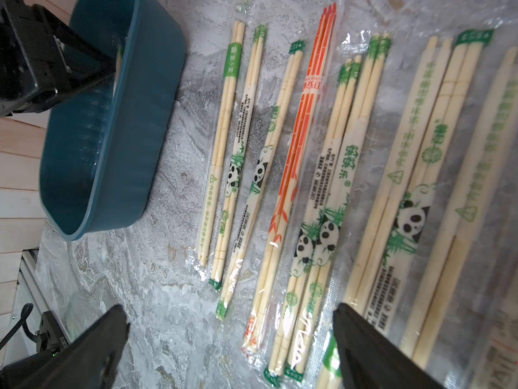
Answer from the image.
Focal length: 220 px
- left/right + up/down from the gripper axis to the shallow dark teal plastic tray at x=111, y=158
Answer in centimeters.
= 10.9 to the left and 2.8 up
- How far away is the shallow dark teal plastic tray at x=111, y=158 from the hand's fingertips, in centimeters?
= 16.5
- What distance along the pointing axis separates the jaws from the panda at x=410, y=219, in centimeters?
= 3.4
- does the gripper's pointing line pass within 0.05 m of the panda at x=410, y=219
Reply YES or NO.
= NO
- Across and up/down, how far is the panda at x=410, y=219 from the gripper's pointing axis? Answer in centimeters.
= 9.1 to the right and 2.6 up
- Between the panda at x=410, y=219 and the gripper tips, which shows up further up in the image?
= the panda at x=410, y=219
